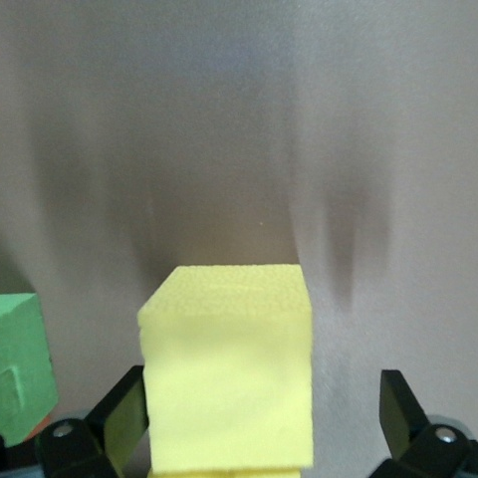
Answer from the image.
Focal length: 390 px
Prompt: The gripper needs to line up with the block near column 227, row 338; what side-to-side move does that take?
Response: 1.1 centimeters left

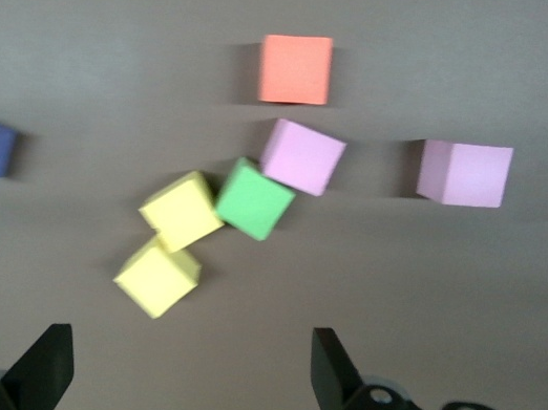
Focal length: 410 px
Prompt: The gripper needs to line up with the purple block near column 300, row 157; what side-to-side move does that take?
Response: 9.2 centimeters right

